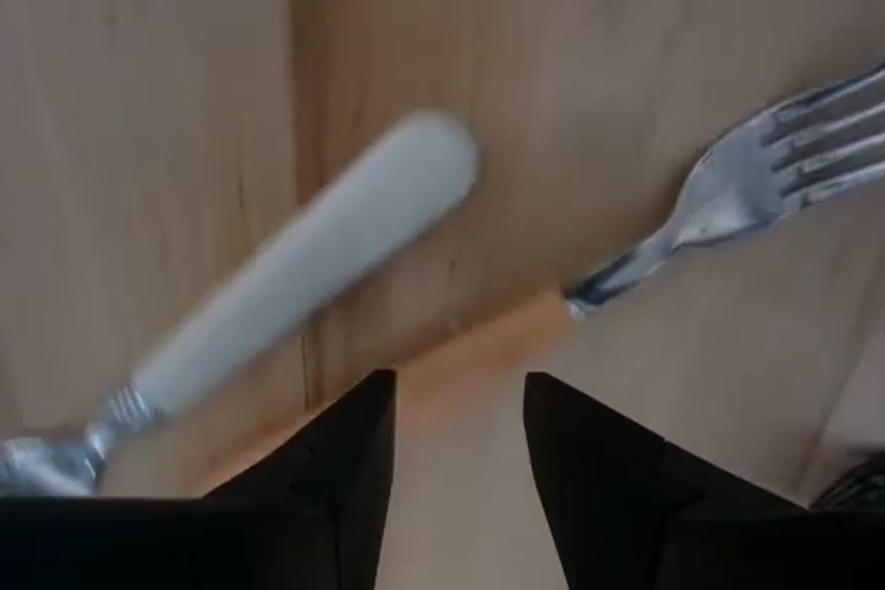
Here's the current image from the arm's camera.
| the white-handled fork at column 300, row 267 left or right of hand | left |
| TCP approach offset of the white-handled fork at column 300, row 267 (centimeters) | 0.7 |
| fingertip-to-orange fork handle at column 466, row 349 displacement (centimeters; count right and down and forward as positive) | +0.0, -0.5, +1.4 |
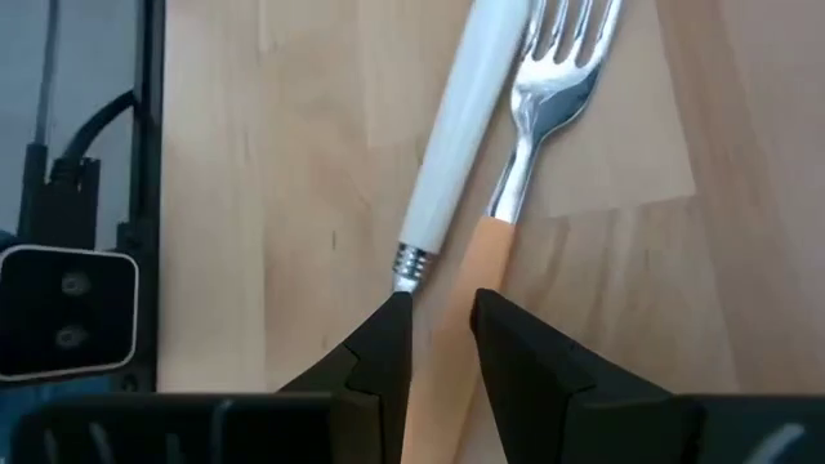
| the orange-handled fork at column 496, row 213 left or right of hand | right |
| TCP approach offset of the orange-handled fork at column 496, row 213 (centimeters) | 1.2 |
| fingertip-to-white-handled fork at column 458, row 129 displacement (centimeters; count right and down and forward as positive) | +0.3, -4.2, +2.1 |
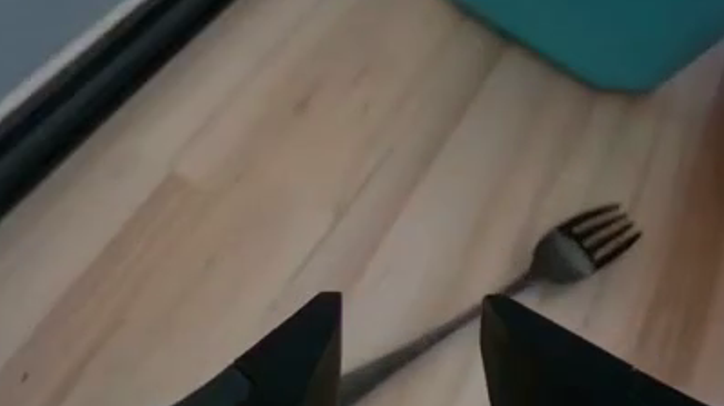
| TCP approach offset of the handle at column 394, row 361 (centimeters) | 10.1 |
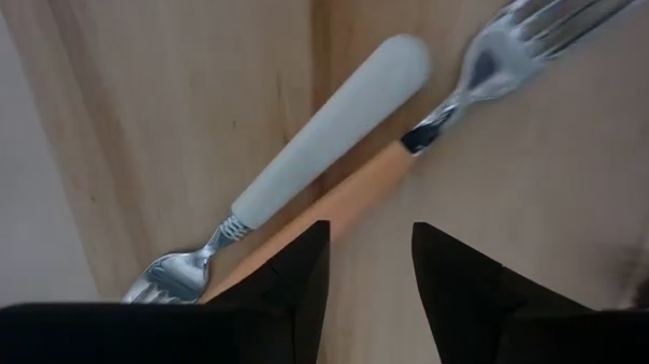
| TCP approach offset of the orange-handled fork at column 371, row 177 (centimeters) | 1.5 |
